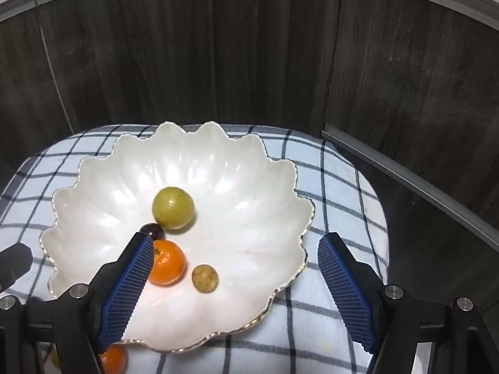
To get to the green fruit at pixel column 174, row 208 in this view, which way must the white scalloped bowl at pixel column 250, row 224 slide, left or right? left
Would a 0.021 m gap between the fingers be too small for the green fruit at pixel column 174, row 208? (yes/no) Yes.
